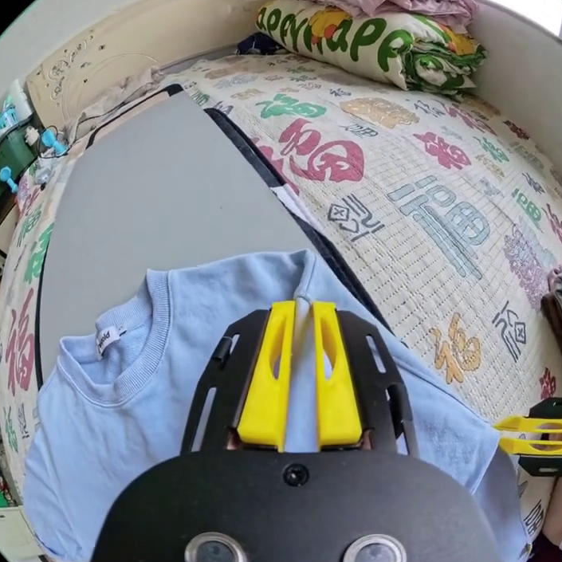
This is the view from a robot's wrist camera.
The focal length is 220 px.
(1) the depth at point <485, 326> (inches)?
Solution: 10.4 in.
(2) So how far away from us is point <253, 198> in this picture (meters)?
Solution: 0.385 m.
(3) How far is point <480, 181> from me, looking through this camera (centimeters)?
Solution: 41.3 cm.
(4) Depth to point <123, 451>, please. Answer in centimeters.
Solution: 21.2 cm.
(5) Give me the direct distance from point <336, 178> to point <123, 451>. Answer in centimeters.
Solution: 58.4 cm.
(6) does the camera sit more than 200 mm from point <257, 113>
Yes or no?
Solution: Yes.
